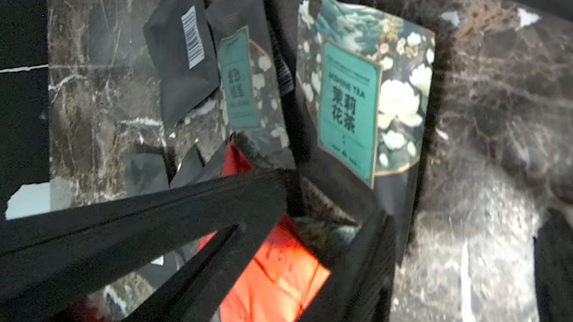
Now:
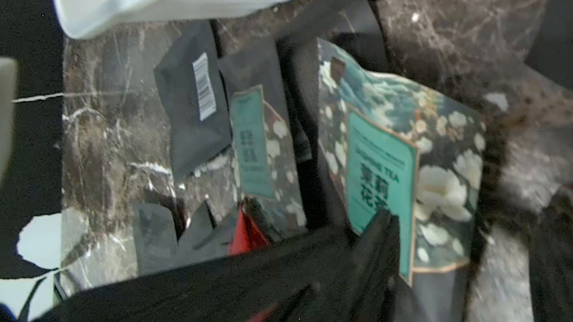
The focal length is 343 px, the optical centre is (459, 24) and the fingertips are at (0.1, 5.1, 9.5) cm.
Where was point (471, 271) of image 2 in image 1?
[422, 167]
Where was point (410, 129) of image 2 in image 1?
[375, 51]
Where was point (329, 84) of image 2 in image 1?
[307, 21]
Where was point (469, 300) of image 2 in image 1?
[423, 191]
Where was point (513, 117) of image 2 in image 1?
[463, 30]
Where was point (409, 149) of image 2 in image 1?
[374, 67]
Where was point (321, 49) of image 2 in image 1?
out of view
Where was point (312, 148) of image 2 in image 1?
[293, 81]
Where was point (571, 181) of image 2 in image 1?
[507, 76]
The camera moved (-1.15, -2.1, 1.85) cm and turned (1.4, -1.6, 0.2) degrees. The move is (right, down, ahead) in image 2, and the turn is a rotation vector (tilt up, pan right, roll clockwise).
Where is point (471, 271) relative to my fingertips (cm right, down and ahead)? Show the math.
Same point in image 1: (422, 167)
Lens distortion: small
Without the rotation = (422, 167) rotated by (-1.4, 1.6, -0.2) degrees = (432, 177)
Shift in y = 177 − 271 = -94 px
Pixels from centre = 177 − 24 = 153 px
Depth = (focal length × move down − pixels from centre × move ahead) ÷ shift = (343 × (-2.1) − 153 × 1.85) ÷ (-94) = (-720.3 − 283.05) ÷ (-94) = -1003.35 ÷ (-94) = 10.7 cm
Right of the camera ≈ 0.4 cm
Down from the camera ≈ 7.2 cm
From the fingertips = (right, down, depth) − fingertips = (0.4, 7.2, 10.7) − (0.1, 5.1, 9.5) = (0.3, 2.1, 1.2) cm
If I closed now, would that point be between the fingertips? no
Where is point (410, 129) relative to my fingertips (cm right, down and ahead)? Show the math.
Same point in image 1: (375, 51)
Lens distortion: small
Without the rotation = (375, 51) rotated by (-1.4, 1.6, -0.2) degrees = (385, 60)
Shift in y = 60 − 129 = -69 px
Pixels from centre = 60 − 24 = 36 px
Depth = (focal length × move down − pixels from centre × move ahead) ÷ shift = (343 × (-2.1) − 36 × 1.85) ÷ (-69) = (-720.3 − 66.6) ÷ (-69) = -786.9 ÷ (-69) = 11.4 cm
Right of the camera ≈ -1.7 cm
Down from the camera ≈ 3.2 cm
From the fingertips = (right, down, depth) − fingertips = (-1.7, 3.2, 11.4) − (0.1, 5.1, 9.5) = (-1.8, -1.9, 1.9) cm
If I closed now, would that point be between the fingertips? no
